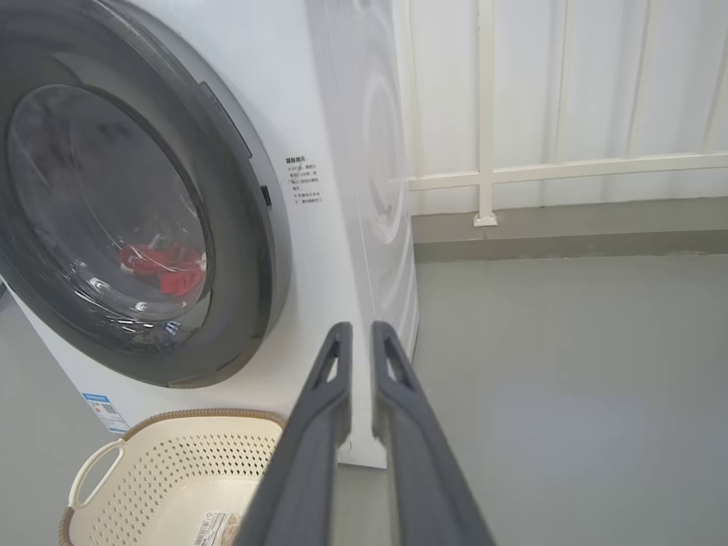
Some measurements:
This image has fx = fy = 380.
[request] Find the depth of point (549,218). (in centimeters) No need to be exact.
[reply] 108 centimeters
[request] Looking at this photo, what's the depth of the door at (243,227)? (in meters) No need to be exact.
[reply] 0.33 meters
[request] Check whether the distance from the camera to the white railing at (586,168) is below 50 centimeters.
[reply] no
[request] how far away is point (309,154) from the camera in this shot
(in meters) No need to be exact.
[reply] 0.33 meters
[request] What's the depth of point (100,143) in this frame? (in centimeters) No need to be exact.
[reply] 44 centimeters
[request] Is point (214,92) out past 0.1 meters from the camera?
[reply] yes
